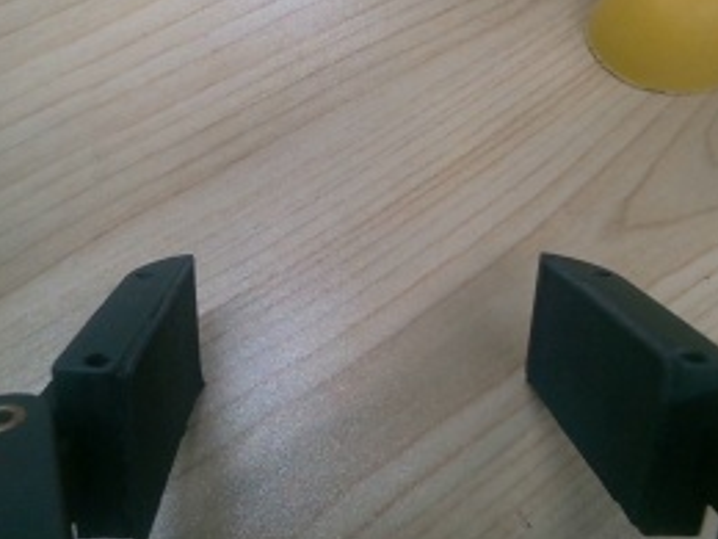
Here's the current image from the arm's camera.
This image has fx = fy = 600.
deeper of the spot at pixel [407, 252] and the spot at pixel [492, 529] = the spot at pixel [407, 252]
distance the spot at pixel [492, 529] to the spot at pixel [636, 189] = 3.0 in
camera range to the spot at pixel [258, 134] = 5.2 in
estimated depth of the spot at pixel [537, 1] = 6.1 in
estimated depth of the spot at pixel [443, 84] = 5.6 in
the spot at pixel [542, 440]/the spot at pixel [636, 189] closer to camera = the spot at pixel [542, 440]
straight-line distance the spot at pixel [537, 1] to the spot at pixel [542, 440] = 4.3 in
